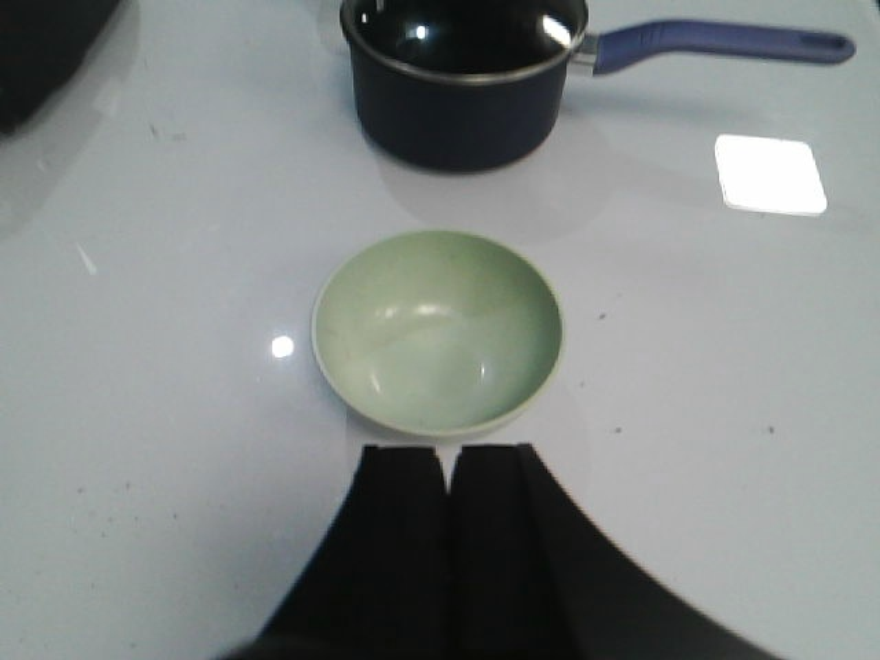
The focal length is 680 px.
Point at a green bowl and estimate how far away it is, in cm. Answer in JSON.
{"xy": [437, 323], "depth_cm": 42.9}
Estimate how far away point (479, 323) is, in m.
0.422
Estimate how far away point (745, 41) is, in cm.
44.9
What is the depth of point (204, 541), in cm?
34.6
